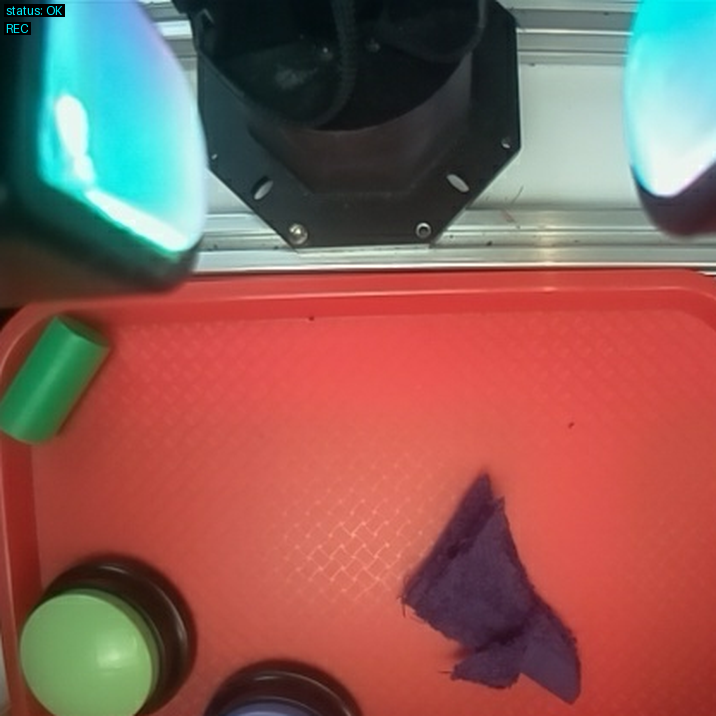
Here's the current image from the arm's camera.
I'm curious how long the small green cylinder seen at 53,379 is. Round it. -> approx. 7 cm
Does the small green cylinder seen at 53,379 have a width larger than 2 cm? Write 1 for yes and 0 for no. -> 1
